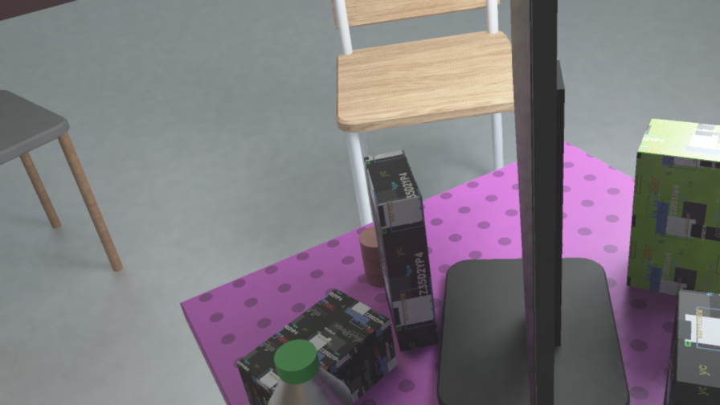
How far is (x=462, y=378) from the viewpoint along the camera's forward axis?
26.54 inches

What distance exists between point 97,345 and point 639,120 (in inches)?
68.12

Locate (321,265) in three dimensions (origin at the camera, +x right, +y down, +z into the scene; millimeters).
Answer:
(-46, 76, 864)

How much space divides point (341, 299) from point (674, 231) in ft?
1.08

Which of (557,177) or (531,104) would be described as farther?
(557,177)

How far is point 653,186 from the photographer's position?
26.85 inches

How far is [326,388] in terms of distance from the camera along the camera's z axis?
0.51m

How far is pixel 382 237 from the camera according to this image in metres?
0.65

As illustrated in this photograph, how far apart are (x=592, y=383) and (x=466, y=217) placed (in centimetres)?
30.4

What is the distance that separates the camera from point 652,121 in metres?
0.71

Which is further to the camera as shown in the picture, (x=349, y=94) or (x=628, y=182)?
(x=349, y=94)

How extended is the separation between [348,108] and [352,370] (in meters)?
1.01

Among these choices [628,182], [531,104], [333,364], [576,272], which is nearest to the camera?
[531,104]

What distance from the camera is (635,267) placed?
74.2 centimetres

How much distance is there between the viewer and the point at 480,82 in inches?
63.70

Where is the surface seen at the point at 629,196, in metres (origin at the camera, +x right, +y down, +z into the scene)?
(0.334, -0.007, 0.892)

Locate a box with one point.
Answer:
(402, 248)

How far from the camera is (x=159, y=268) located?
78.27 inches
